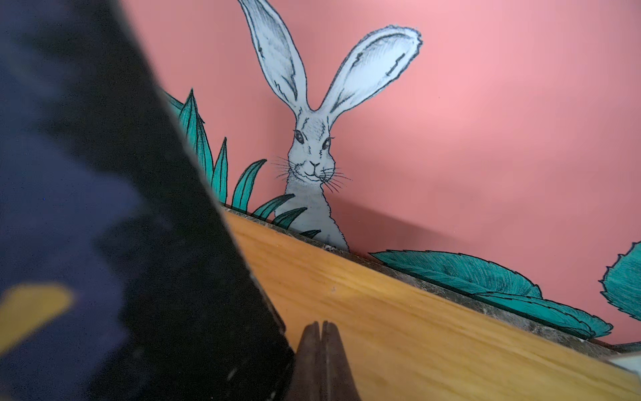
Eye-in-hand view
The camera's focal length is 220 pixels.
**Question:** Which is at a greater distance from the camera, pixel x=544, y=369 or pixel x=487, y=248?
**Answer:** pixel x=487, y=248

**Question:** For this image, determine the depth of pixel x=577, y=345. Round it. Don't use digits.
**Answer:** thirty-one centimetres

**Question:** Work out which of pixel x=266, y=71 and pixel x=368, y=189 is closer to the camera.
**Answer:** pixel x=266, y=71

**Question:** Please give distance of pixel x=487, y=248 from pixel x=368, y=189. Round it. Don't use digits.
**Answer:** seventeen centimetres

